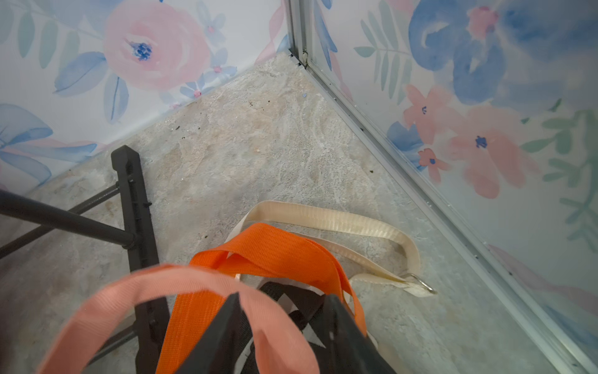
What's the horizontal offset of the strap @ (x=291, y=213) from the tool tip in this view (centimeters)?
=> About 0.5 cm to the right.
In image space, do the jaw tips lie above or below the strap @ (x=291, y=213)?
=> In the photo, the jaw tips are below the strap @ (x=291, y=213).
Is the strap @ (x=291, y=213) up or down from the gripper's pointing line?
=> Move down.
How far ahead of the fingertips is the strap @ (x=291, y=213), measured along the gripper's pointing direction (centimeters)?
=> About 15.4 cm along the axis.
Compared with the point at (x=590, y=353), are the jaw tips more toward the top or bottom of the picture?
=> The jaw tips are closer to the top edge than the point at (x=590, y=353).
